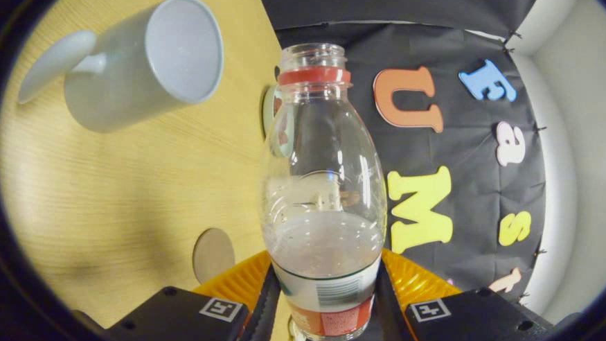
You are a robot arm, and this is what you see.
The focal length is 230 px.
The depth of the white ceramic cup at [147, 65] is 3.2 inches.
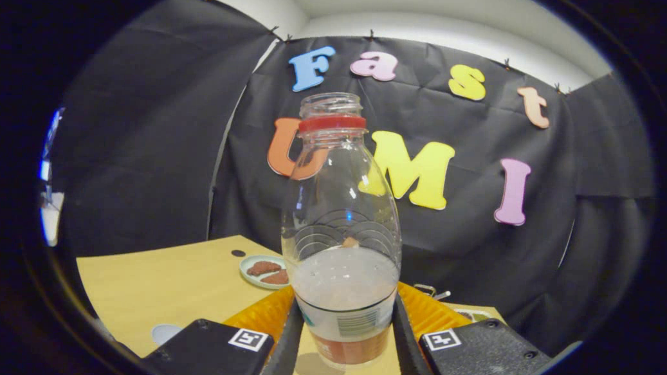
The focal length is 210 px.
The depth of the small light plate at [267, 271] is 23.0 inches.
